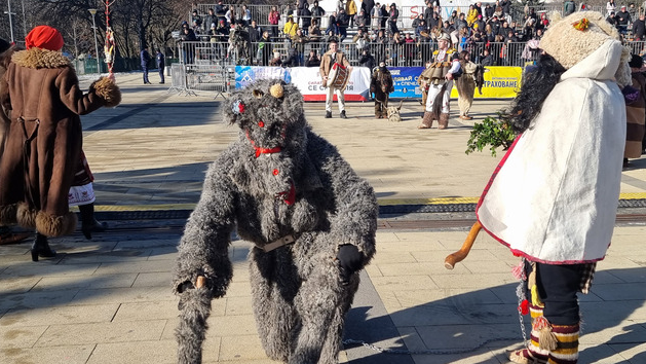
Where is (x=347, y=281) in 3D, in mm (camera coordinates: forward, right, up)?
(2814, 114, -451)

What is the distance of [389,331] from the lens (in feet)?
12.6

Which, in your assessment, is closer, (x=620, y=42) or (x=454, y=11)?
(x=620, y=42)

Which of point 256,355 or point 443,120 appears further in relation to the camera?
point 443,120

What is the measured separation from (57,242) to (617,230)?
211 inches

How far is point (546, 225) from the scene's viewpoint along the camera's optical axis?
281cm

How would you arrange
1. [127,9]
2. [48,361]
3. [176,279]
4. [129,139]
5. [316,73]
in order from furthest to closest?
[127,9] > [316,73] > [129,139] > [48,361] > [176,279]

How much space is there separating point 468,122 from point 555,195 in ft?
44.0

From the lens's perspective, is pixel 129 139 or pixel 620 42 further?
pixel 129 139

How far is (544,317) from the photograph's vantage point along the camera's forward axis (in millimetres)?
3066

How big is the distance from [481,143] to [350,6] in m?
26.1

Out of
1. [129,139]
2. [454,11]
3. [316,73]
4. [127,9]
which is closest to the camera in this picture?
[129,139]

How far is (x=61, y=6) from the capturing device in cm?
5387

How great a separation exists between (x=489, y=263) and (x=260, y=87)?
2.95 metres

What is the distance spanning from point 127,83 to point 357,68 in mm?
18878

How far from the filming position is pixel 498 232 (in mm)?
3014

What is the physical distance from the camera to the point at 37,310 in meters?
4.23

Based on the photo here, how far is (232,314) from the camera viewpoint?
13.6ft

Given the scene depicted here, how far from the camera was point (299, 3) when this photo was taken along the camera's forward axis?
27150 mm

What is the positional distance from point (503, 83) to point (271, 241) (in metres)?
21.3

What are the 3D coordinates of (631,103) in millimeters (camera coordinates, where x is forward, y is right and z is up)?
(8188, 4145, 1057)

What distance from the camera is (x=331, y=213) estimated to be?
3075 millimetres

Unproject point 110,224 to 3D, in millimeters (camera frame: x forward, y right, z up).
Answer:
(6391, -2146, -434)
